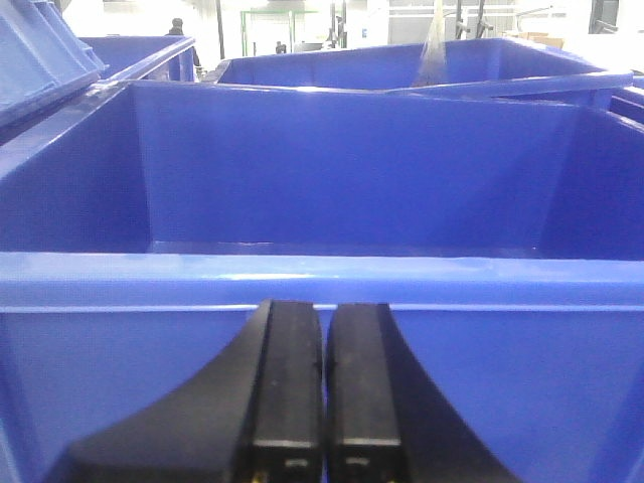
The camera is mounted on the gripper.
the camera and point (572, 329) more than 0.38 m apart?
no
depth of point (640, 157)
0.430 m
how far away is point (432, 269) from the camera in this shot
0.168 m
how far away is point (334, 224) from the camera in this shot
0.514 m
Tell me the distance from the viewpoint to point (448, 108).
0.529 m
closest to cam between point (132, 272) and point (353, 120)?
point (132, 272)
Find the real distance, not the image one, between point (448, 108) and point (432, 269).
0.400 m
